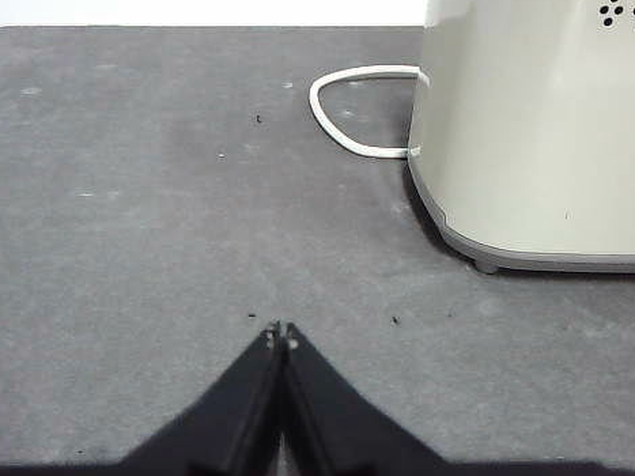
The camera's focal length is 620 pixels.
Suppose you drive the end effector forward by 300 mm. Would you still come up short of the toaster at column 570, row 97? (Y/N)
N.
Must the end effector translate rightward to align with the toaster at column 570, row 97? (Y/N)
Y.
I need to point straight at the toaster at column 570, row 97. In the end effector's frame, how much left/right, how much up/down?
128 mm to the right, 26 mm up.
